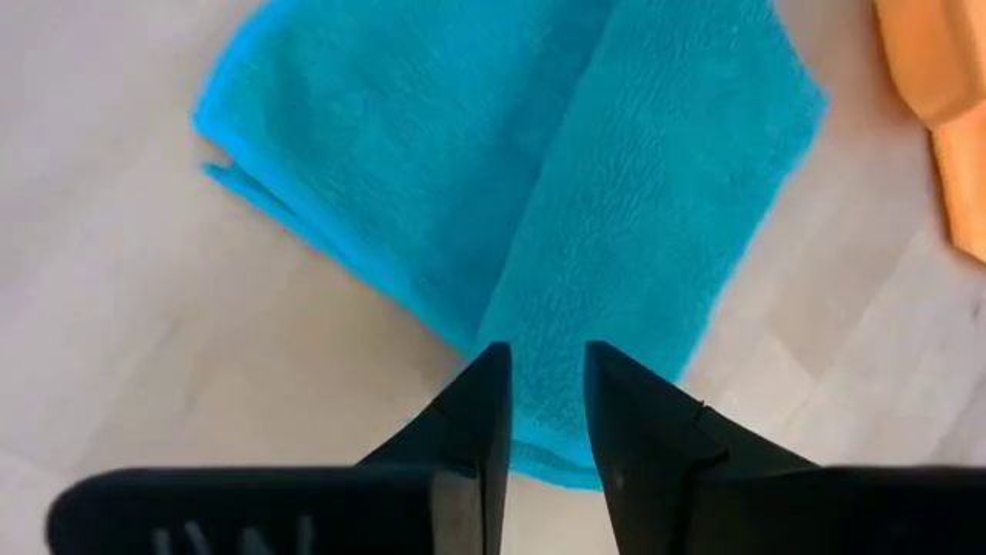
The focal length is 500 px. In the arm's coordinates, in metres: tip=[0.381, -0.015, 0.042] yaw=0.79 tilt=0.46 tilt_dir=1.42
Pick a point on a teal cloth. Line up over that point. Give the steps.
Teal cloth: at (524, 201)
Spot straight below the gripper: (477, 335)
Gap right in the picture ≈ 0.015 m
Gap up in the picture ≈ 0.040 m
Picture right, in the arm's axes = (cos(yaw), sin(yaw)) = (cos(0.79), sin(0.79)) = (0.704, 0.710)
Picture up, in the arm's axes = (-sin(yaw), cos(yaw)) = (-0.710, 0.704)
Move = gap right * picture right + gap up * picture up = 0.015 * (0.704, 0.710) + 0.040 * (-0.710, 0.704) = (-0.018, 0.039) m
Goal = tip + move = (0.381, -0.015) + (-0.018, 0.039) = (0.363, 0.024) m
Length of the move = sqrt((-0.018)^2 + 0.039^2) = 0.043 m
Lined up already (within 0.02 m)? 0.043 >= 0.02, so no
